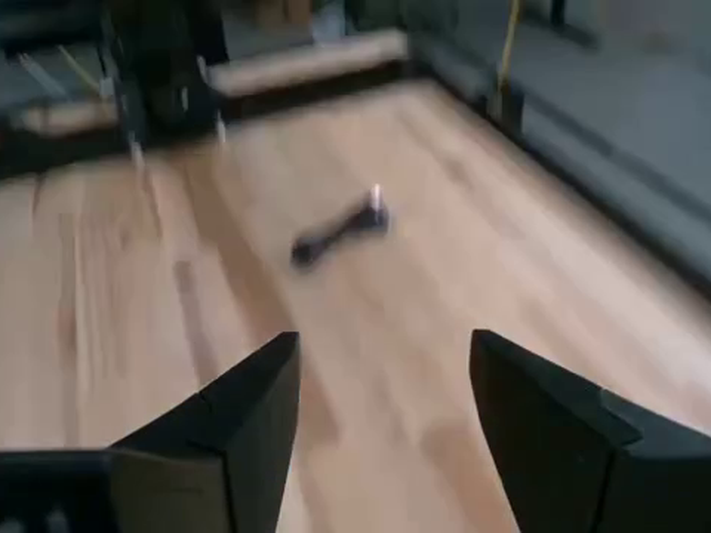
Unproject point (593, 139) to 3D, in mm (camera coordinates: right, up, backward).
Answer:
(1068, 570, -2153)

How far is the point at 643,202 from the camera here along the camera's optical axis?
1.663ft

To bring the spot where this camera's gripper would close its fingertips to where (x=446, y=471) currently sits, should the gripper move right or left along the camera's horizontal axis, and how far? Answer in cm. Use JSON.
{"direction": "right", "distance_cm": 5.2}

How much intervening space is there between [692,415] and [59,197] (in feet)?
2.104

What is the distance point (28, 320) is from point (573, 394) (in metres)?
0.471

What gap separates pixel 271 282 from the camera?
0.441 meters

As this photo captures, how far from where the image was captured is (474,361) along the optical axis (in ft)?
0.336

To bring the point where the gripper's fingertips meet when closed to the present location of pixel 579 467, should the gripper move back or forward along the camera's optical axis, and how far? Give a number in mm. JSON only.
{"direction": "back", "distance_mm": 44}

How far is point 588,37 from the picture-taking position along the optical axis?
2897mm

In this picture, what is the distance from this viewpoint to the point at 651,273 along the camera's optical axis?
43.8cm

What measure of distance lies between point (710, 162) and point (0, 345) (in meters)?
2.470

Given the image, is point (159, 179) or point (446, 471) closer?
point (446, 471)

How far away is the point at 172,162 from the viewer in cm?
58.4

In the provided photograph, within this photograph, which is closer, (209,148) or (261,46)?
(209,148)

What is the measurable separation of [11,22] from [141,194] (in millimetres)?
510

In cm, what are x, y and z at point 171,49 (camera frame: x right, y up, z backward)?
(-21.0, 24.7, -53.3)

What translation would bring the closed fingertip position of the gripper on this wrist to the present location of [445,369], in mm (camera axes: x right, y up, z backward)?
(61, -62, -264)

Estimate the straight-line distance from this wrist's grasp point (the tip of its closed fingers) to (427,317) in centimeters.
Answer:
30.4

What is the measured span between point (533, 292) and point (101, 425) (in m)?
0.366

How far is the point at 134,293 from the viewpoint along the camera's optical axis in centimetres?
43.4

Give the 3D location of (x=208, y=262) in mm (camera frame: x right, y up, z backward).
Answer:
(-143, 4, -459)

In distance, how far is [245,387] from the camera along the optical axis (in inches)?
2.93

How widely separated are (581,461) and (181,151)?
2.020ft

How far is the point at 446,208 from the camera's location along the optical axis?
0.510m

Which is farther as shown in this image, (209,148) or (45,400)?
(209,148)

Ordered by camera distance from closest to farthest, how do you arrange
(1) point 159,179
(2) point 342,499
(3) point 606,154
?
(2) point 342,499 < (1) point 159,179 < (3) point 606,154

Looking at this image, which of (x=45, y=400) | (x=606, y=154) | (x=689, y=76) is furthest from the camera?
(x=689, y=76)
